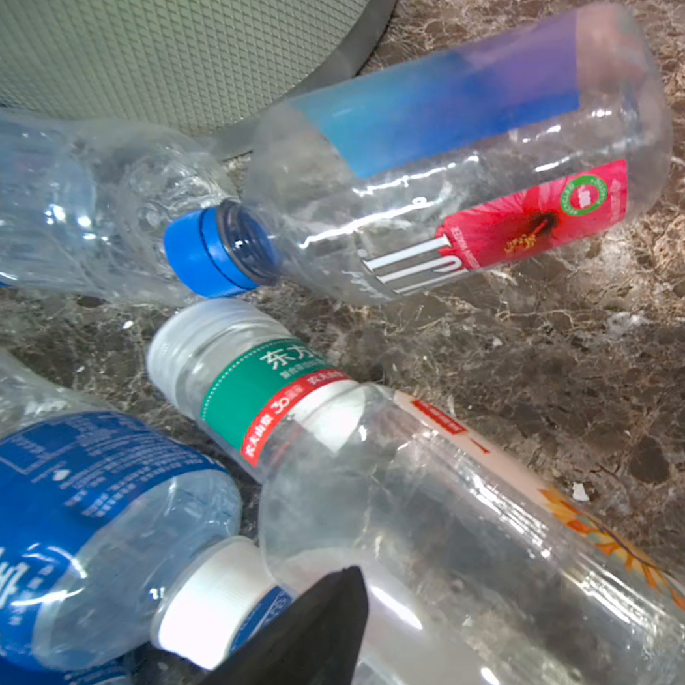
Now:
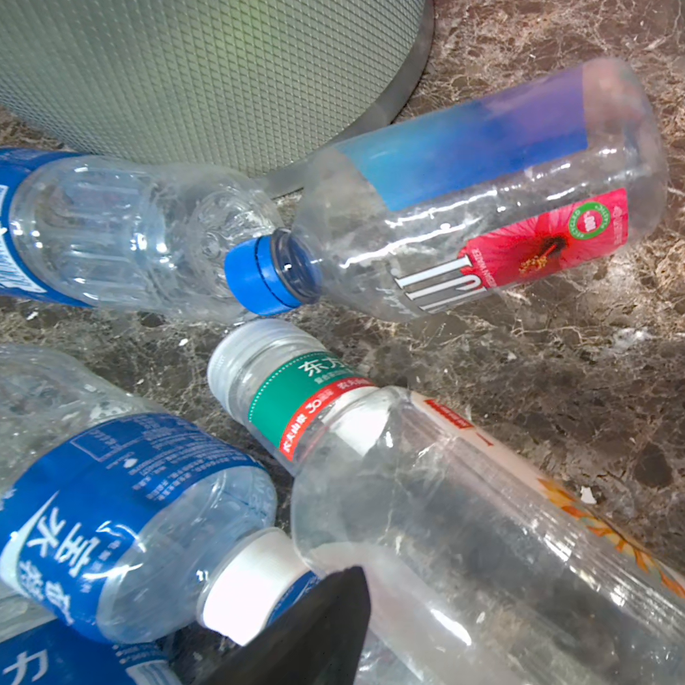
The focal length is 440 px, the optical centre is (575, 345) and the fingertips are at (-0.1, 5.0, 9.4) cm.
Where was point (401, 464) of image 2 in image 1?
[378, 460]
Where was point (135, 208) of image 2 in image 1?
[51, 172]
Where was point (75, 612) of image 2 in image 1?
[7, 644]
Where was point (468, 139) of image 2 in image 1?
[446, 97]
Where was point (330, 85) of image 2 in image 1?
[284, 29]
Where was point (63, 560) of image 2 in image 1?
out of view
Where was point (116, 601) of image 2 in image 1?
[54, 630]
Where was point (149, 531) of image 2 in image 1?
[88, 552]
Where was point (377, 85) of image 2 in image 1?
[339, 29]
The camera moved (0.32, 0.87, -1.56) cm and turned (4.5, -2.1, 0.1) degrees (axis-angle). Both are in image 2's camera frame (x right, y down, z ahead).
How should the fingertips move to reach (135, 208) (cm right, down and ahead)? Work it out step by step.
In image 1: (51, 172)
Lens distortion: small
Corrected for the turn = (51, 172) rotated by (-4.5, 2.1, -0.1) degrees = (101, 218)
Parallax in x = 101 - 135 = -34 px
Pixels from centre = 101 - 575 = -474 px
Depth = (focal length * move right - pixels from centre * move ahead) / parallax = (440 * 0.32 - (-474) * (-1.56)) / (-34) = (140.8 - 739.44) / (-34) = -598.64 / (-34) = 17.6 cm
Right of the camera ~ -17.7 cm
Down from the camera ~ -5.2 cm
Offset = (right, down, depth) - fingertips = (-17.7, -5.2, 17.6) - (-0.1, 5.0, 9.4) = (-17.6, -10.2, 8.2) cm
Between the fingers? no
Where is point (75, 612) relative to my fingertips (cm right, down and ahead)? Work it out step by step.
In image 1: (7, 644)
Lens distortion: small
Corrected for the turn = (7, 644) rotated by (-4.5, 2.1, -0.1) degrees = (18, 683)
Parallax in y = 683 - 612 = 71 px
Pixels from centre = 683 - 345 = 338 px
Depth = (focal length * move down - pixels from centre * move ahead) / parallax = (440 * 0.87 - 338 * (-1.56)) / 71 = (382.8 - (-527.28)) / 71 = 910.08 / 71 = 12.8 cm
Right of the camera ~ -14.7 cm
Down from the camera ~ 7.3 cm
Offset = (right, down, depth) - fingertips = (-14.7, 7.3, 12.8) - (-0.1, 5.0, 9.4) = (-14.6, 2.3, 3.4) cm
Between the fingers? no
